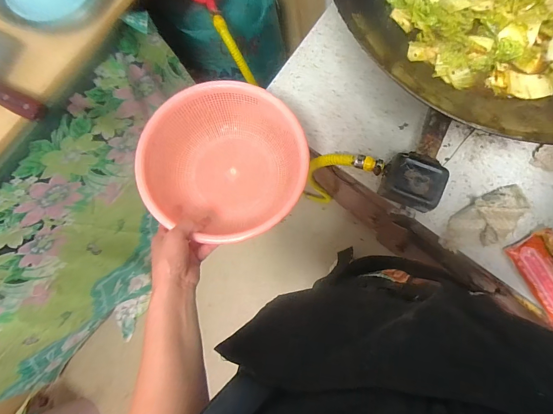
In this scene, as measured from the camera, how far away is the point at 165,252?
0.411 metres

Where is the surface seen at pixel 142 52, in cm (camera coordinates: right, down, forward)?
(-27.8, -32.5, 70.4)

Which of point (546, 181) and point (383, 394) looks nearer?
point (383, 394)

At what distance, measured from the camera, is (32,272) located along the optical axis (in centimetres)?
84.0

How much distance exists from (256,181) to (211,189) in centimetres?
7.8

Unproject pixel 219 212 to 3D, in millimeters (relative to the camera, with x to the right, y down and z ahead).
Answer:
(-90, 9, 540)

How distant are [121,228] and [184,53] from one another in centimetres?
55.4

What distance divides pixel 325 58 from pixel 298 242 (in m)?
0.804

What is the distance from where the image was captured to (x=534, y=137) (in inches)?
13.96

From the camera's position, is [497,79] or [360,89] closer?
[497,79]

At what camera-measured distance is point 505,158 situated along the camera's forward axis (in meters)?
0.540

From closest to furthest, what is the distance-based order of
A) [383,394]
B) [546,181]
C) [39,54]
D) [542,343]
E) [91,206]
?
[383,394] < [542,343] < [546,181] < [39,54] < [91,206]

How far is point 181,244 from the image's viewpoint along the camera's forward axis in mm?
424

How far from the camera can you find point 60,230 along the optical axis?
0.846 meters

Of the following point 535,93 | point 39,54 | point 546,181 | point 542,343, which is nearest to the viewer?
point 542,343

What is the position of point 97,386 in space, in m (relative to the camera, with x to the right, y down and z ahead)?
(-0.791, 0.807, 1.527)

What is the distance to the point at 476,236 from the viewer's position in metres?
0.512

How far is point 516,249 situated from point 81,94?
0.840 m

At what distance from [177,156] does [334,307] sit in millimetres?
383

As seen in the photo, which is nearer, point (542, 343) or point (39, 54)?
point (542, 343)

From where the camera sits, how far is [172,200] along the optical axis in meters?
0.512

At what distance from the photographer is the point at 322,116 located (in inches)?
23.71

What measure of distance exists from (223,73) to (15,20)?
1.691 ft
